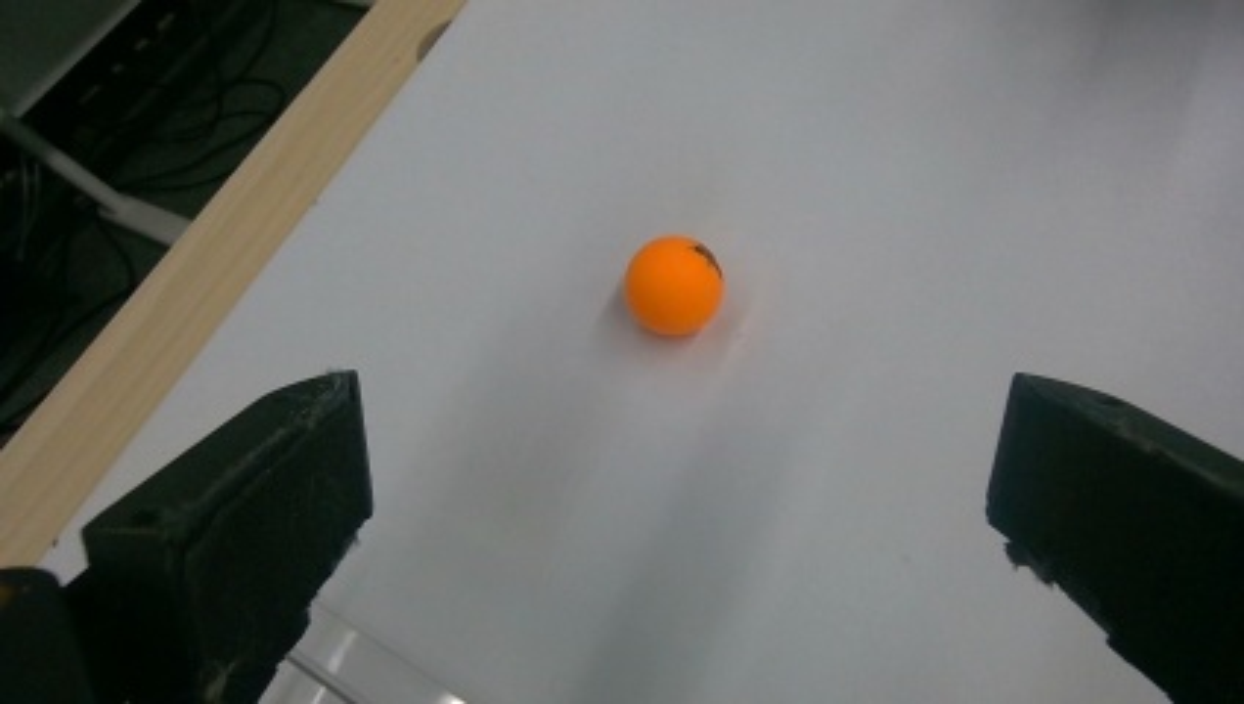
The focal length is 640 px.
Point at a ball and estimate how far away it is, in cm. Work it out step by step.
Location: (676, 286)
Edge pixels: (673, 236), (673, 338)
Span in pixels = 338 - 236 = 102 px
Actual span: about 4.1 cm
Distance = focal length * actual span / span in pixels = 640 * 4.1 / 102 = 25.7 cm
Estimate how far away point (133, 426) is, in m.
0.333
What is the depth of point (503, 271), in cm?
31.6
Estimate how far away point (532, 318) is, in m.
0.300
